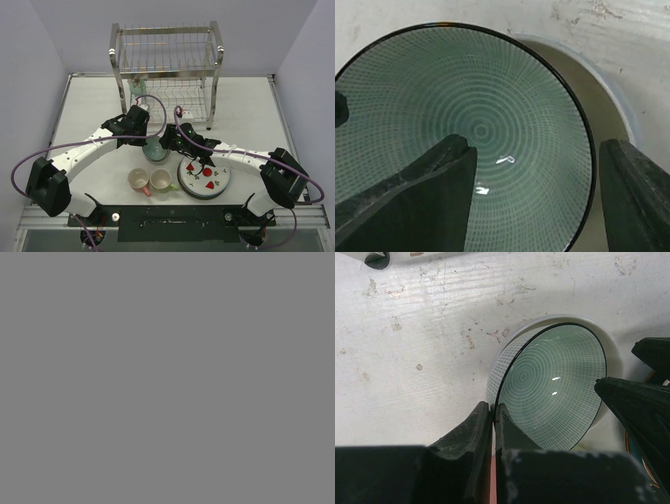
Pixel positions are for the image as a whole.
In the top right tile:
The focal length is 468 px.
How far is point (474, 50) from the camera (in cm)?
18.0
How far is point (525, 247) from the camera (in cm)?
18.7
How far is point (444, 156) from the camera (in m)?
0.123
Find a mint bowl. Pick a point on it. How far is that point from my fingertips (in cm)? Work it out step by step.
Where the fingertips would meet: pixel (534, 146), depth ≈ 14.9 cm
Mint bowl: pixel (414, 111), depth ≈ 19.6 cm
Forward = object depth - fingertip depth = 19.6 - 14.9 = 4.7 cm
Right of the fingertips ≈ -5.1 cm
Down from the fingertips ≈ -0.9 cm
Total distance = √(forward² + right² + down²) = √(4.7² + (-5.1)² + (-0.9)²) = 7.0 cm
